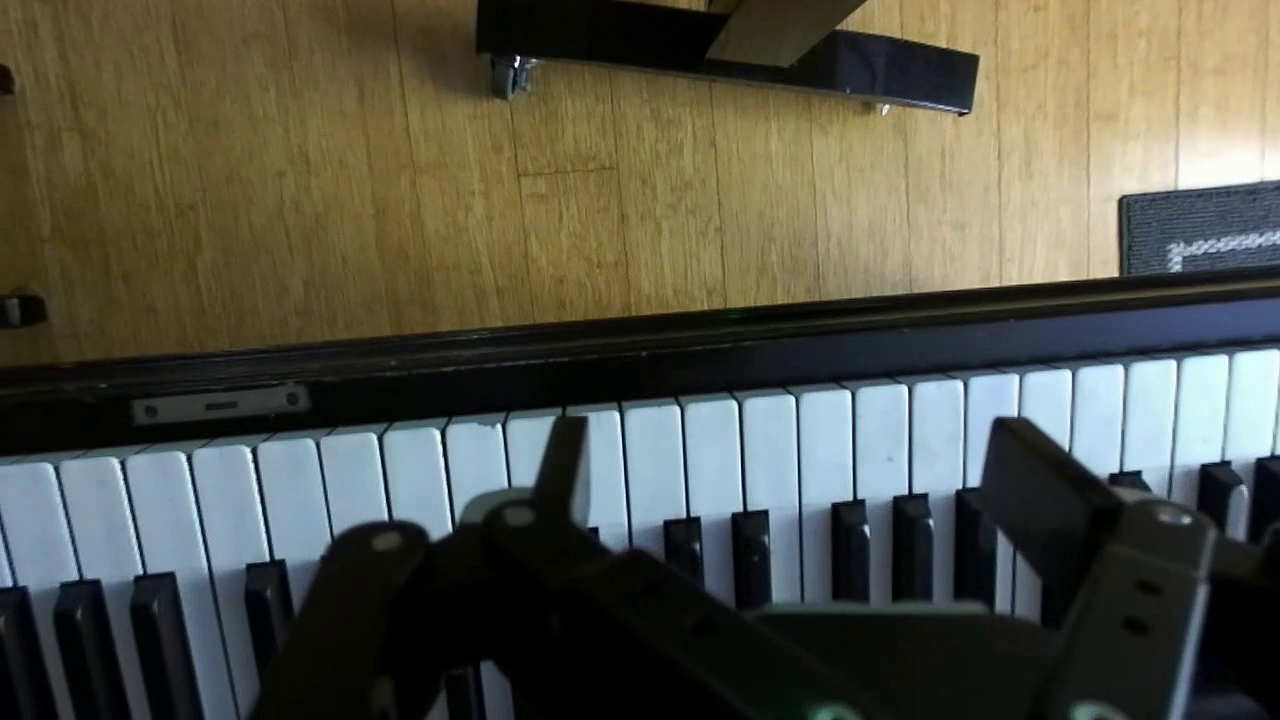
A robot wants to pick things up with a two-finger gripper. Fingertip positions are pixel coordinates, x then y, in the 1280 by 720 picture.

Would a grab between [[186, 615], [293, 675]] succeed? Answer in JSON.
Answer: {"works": false, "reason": "slips"}

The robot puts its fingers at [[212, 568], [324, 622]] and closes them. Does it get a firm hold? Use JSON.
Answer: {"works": true}

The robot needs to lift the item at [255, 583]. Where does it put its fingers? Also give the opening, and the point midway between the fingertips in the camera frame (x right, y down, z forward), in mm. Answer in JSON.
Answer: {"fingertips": [[225, 613], [313, 607]], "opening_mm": 33, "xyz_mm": [-144, 96, 284]}

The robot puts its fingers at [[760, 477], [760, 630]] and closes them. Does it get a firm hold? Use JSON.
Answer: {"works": true}

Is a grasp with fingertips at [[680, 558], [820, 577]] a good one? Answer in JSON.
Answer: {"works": false, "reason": "blocked"}

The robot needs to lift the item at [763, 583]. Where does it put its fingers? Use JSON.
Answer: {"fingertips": [[754, 498], [754, 611]]}

